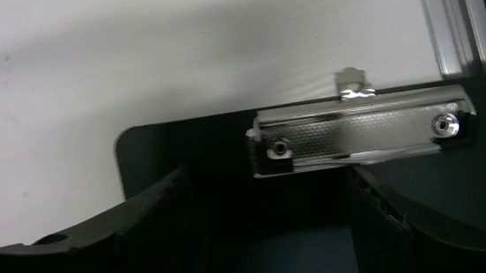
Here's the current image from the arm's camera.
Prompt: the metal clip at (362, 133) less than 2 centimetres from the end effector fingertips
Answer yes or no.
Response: no

